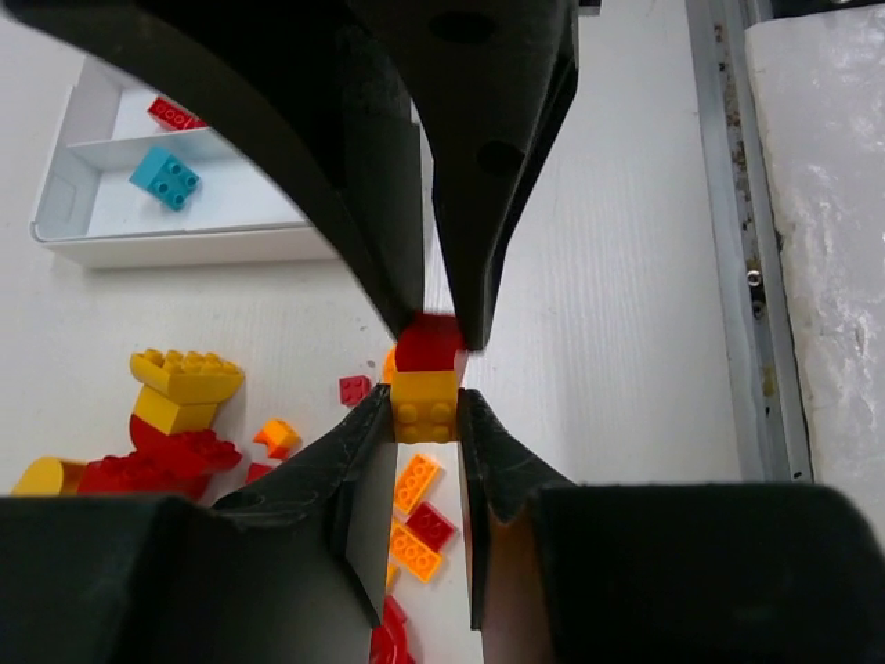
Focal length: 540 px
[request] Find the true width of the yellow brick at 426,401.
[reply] 1.5 centimeters.
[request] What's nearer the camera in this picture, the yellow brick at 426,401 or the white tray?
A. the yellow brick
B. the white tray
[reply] A.
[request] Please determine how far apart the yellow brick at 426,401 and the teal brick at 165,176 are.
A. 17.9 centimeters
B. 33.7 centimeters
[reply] B.
